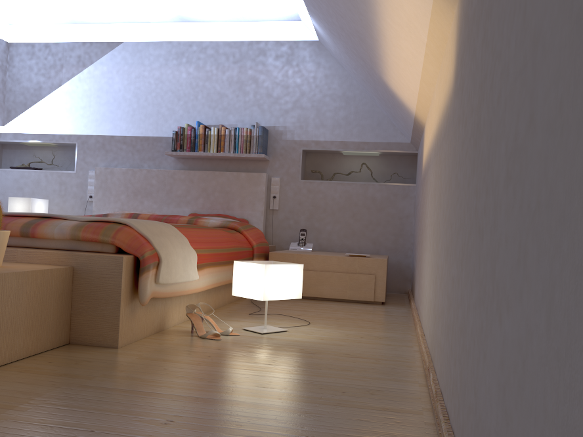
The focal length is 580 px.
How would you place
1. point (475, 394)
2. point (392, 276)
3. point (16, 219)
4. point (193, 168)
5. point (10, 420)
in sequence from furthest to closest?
point (193, 168)
point (392, 276)
point (16, 219)
point (10, 420)
point (475, 394)

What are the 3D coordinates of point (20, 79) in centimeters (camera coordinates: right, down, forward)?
(-267, -137, 574)

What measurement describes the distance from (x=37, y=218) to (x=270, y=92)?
3128mm

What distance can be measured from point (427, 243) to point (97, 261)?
1.51 m

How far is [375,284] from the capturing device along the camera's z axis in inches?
163

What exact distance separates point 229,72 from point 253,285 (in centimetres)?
315

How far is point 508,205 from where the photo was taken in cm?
82

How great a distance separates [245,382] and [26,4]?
185 inches

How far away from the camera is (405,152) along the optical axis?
506 cm

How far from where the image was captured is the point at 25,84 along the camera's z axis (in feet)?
18.8

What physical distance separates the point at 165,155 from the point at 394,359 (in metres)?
3.70

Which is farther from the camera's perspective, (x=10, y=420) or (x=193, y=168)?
(x=193, y=168)

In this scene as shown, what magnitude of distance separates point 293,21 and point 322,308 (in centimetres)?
281

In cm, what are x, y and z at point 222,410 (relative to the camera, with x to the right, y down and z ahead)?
(-19, 52, 155)

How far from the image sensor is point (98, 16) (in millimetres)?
5414

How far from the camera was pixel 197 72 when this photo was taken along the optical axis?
5414 mm

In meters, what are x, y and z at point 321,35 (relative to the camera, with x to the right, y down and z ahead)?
(0.25, -1.53, 4.89)

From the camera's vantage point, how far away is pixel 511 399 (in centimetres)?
73

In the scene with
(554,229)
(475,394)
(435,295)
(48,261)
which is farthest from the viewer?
(48,261)

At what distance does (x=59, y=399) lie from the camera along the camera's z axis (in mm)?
1574

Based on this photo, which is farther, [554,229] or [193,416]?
[193,416]

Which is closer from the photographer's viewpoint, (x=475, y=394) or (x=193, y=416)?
(x=475, y=394)

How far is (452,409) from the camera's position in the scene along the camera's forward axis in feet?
4.55
